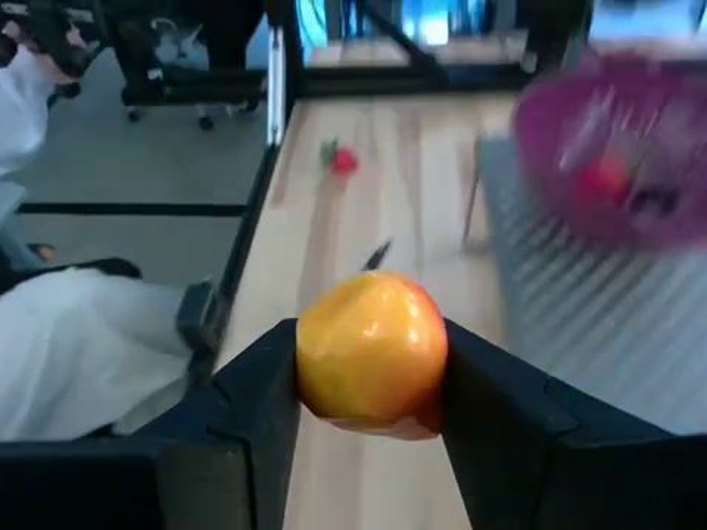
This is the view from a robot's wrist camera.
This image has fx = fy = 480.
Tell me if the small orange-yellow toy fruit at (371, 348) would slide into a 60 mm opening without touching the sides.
Yes
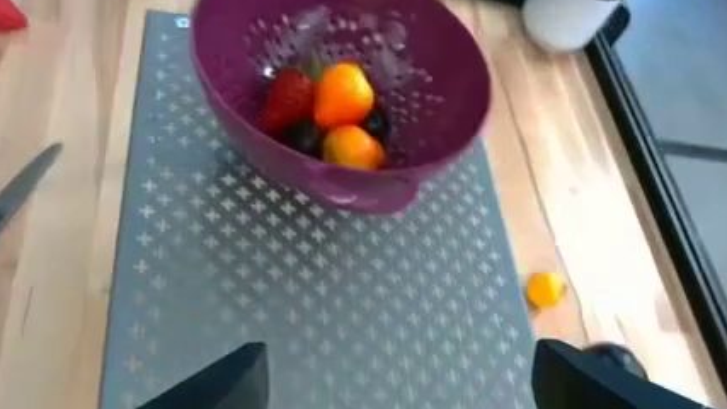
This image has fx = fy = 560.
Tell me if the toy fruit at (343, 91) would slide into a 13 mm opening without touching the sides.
No
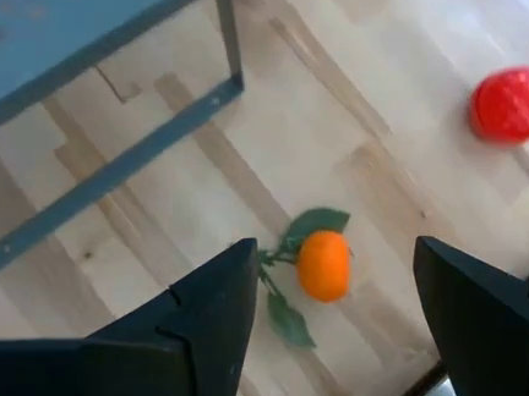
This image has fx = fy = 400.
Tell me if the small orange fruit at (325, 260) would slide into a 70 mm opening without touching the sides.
Yes
